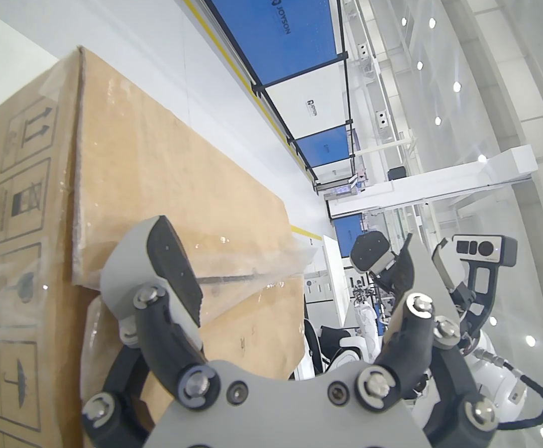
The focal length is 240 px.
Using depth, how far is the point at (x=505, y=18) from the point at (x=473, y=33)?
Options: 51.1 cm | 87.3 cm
87.3 cm
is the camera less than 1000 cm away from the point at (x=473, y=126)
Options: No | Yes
Yes
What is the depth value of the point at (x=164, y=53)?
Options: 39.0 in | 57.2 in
57.2 in
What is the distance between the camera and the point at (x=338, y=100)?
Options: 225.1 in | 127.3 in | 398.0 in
127.3 in
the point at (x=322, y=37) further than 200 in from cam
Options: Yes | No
No
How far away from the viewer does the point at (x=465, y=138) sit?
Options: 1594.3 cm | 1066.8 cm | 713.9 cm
713.9 cm
